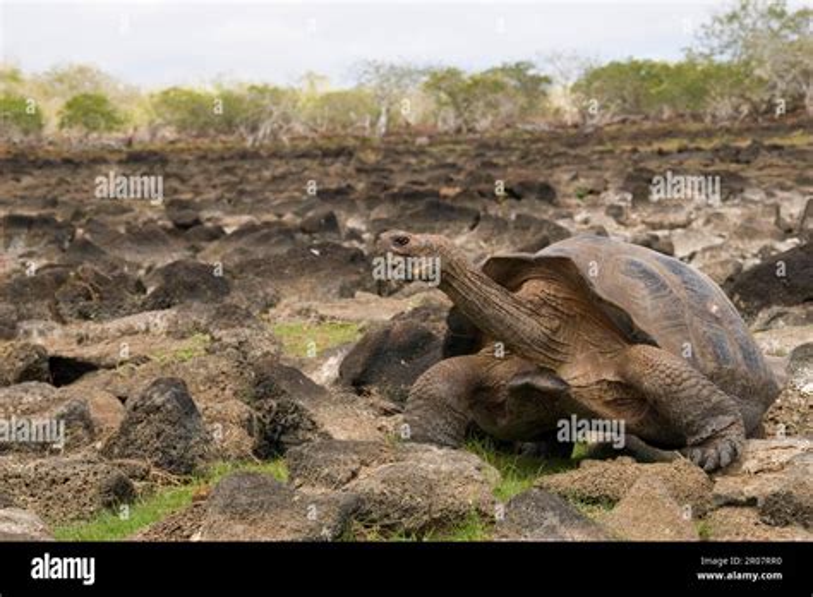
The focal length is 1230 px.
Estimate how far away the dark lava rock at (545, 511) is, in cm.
407.0
